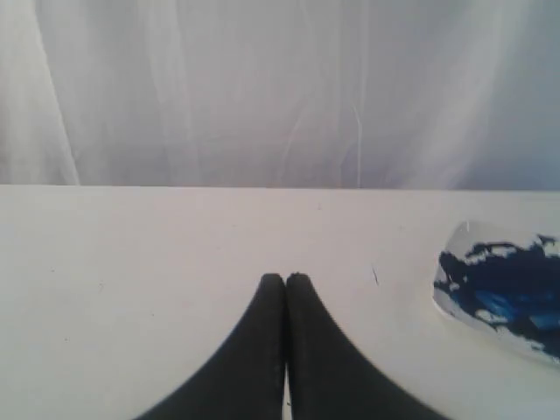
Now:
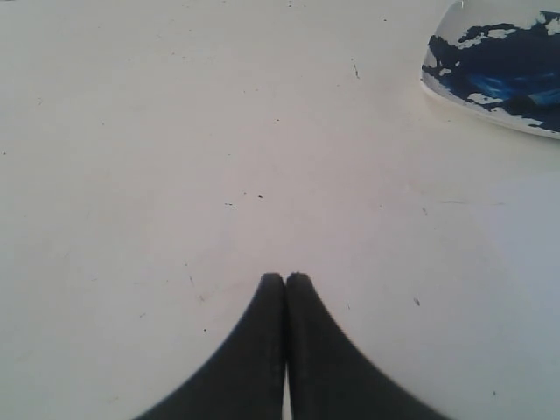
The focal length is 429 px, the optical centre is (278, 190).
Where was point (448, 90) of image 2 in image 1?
[458, 306]
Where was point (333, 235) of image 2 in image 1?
out of view
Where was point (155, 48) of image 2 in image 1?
[205, 240]
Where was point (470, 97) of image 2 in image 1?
[477, 314]
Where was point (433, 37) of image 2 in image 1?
[443, 252]
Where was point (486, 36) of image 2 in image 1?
[489, 253]
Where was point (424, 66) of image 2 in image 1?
[436, 282]
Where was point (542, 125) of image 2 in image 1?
[544, 349]
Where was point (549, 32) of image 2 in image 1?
[546, 254]
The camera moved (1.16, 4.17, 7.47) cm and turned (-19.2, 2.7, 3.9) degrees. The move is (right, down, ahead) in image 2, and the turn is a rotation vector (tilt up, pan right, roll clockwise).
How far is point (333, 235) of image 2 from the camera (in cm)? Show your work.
Match in image 1: out of view, so can't triangulate
Estimated depth ≈ 28.6 cm
